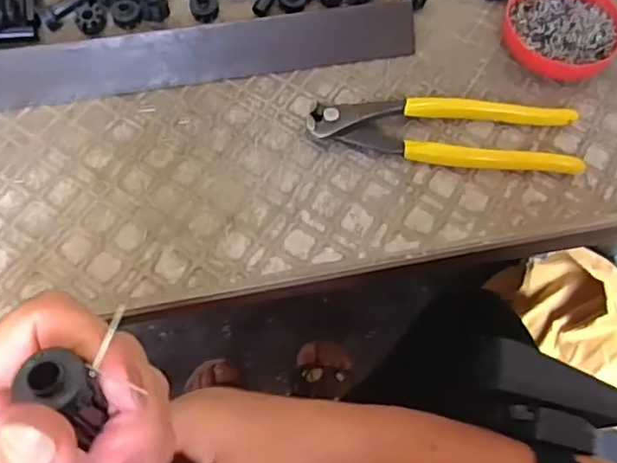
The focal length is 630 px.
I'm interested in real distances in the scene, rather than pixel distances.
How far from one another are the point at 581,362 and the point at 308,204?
63.0 centimetres

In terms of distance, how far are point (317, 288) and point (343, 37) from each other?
0.765 meters

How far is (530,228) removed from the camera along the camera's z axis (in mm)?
364

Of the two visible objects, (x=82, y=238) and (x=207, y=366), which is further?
(x=207, y=366)

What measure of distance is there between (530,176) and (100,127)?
0.265 metres

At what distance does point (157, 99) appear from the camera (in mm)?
401

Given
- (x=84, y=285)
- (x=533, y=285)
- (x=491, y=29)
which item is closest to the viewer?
(x=84, y=285)

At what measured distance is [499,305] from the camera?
59.6 cm

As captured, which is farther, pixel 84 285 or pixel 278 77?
pixel 278 77

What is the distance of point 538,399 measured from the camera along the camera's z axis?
304 mm

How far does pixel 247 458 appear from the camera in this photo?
0.273m

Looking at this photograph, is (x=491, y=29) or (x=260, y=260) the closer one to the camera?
(x=260, y=260)

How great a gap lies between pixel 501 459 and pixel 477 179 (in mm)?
165

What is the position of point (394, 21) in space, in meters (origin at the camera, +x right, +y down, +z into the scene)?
(0.057, -0.141, 0.411)

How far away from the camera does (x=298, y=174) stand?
0.378 meters

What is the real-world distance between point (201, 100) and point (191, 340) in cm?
79.0

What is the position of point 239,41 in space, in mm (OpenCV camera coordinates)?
(-44, -123, 399)

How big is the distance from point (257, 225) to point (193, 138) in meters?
0.073

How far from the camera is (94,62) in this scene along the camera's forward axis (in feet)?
1.291

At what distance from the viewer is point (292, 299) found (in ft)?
3.742

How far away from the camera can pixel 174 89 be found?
1.324 ft

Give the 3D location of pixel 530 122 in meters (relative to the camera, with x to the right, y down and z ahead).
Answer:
(0.140, -0.069, 0.391)

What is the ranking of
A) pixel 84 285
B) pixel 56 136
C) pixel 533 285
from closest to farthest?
pixel 84 285, pixel 56 136, pixel 533 285
